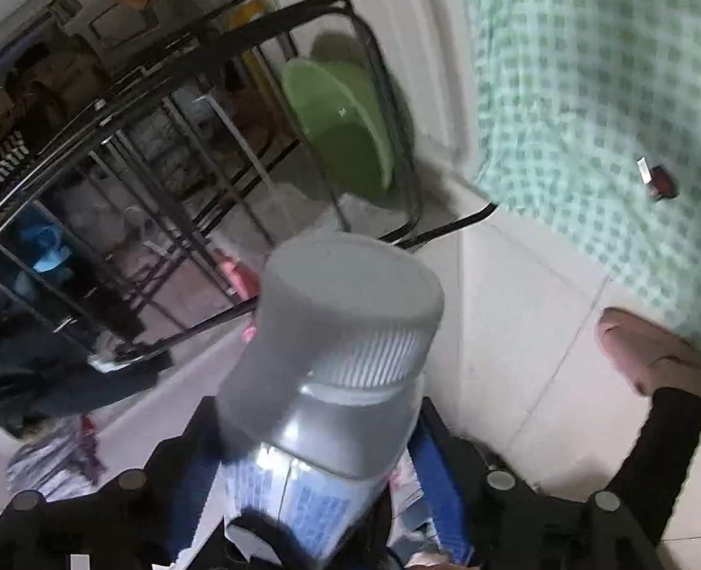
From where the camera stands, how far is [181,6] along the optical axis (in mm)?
1073

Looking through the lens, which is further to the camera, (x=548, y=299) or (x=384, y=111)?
(x=548, y=299)

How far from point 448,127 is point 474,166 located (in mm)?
82

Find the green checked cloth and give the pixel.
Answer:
[652,79]

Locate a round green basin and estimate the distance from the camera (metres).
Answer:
[341,132], 0.846 metres

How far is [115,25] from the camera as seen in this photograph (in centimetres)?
105.9

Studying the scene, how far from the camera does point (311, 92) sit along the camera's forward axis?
2.599 ft

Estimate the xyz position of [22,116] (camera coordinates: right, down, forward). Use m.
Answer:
(-0.790, -0.446, 0.616)

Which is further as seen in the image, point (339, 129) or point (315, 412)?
point (339, 129)

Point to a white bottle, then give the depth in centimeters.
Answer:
(322, 391), 8.9 centimeters

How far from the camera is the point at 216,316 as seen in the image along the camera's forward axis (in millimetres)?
625

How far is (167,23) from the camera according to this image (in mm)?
1070

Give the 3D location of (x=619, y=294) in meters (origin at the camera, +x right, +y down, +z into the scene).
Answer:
(0.412, 0.006, 0.480)

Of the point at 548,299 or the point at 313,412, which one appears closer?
the point at 313,412

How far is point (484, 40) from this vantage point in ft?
1.25

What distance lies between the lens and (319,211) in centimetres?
70.7

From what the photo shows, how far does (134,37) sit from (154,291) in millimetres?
1058

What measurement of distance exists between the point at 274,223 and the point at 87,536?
0.71m

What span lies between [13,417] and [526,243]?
130.3cm

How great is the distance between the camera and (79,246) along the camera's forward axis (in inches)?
25.74
